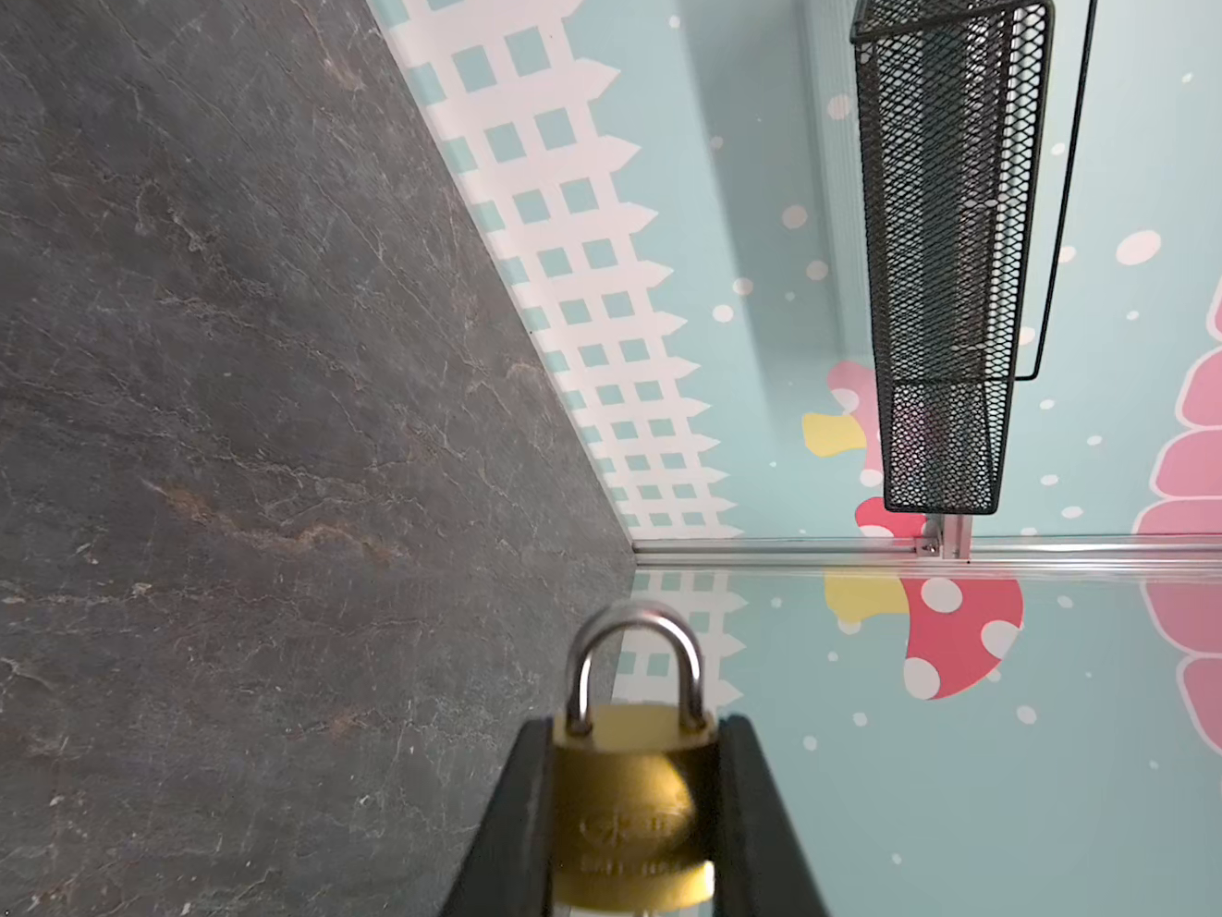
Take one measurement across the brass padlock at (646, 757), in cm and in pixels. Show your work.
Actual size ≈ 2.2 cm
Endpoints: (555, 757), (716, 757)
Size in the image = 716 - 555 = 161 px
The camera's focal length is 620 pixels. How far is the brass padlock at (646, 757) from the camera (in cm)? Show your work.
Depth = focal length * actual size / size in the image = 620 * 2.2 / 161 = 8.5 cm
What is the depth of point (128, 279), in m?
0.289
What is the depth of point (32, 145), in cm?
25.7
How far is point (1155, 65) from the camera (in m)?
0.436
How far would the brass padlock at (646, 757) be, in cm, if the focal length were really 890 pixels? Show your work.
Depth = focal length * actual size / size in the image = 890 * 2.2 / 161 = 12.2 cm
